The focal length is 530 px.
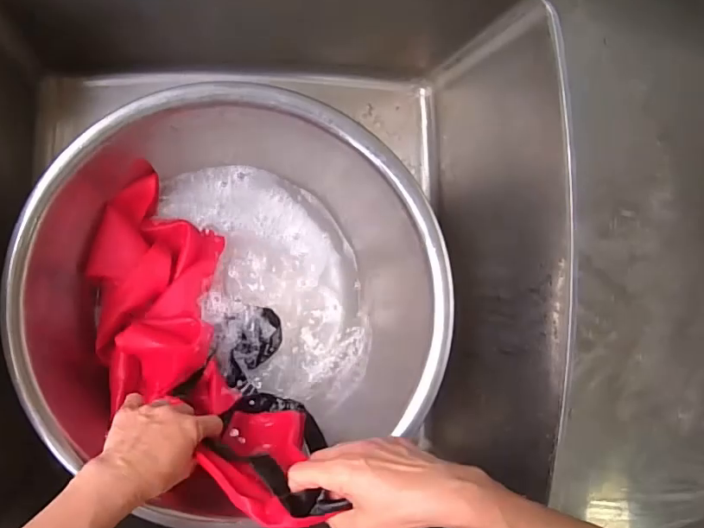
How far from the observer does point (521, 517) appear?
29.8 centimetres

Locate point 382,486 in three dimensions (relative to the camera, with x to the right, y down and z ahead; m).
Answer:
(0.023, 0.143, 0.324)

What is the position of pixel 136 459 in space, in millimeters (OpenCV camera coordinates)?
(-157, 145, 350)

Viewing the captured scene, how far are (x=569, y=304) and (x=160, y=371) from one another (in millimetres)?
398

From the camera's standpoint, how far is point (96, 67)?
54.6 centimetres

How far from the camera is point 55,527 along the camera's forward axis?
26.7cm

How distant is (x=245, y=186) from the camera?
588mm

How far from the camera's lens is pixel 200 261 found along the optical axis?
1.861 feet

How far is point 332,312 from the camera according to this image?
24.20 inches

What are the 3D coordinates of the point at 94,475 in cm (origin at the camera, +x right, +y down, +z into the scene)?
(-18.0, 15.1, 32.4)

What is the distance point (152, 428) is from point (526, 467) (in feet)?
1.123

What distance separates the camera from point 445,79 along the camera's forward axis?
0.629 metres

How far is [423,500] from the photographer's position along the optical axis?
0.313 metres

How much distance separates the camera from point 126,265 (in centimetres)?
52.7
